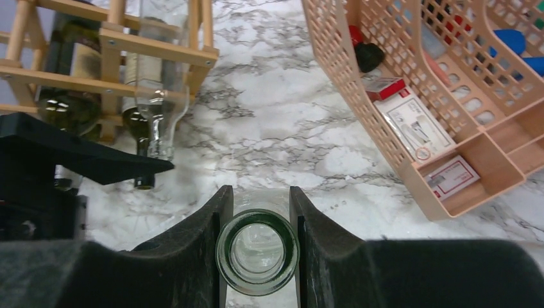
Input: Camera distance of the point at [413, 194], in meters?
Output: 0.369 m
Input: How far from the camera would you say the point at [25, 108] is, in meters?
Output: 0.404 m
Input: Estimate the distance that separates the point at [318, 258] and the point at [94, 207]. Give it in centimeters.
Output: 58.9 cm
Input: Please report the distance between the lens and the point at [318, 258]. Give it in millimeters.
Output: 65 mm
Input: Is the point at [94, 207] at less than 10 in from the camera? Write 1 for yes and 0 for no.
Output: 0
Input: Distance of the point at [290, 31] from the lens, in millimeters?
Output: 511 mm
